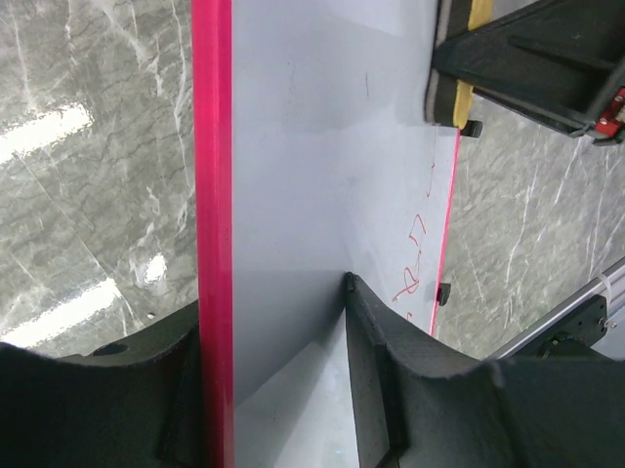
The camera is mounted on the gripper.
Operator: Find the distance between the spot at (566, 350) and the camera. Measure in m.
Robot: It's roughly 0.447 m from the lens.
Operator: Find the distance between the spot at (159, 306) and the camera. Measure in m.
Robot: It's roughly 0.276 m from the lens.
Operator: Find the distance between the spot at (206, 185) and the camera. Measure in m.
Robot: It's roughly 0.080 m from the lens.
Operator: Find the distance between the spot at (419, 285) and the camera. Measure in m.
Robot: It's roughly 0.254 m from the lens.
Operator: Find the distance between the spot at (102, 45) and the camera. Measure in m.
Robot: It's roughly 0.220 m from the lens.
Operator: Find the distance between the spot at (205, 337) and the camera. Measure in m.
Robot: It's roughly 0.087 m from the lens.
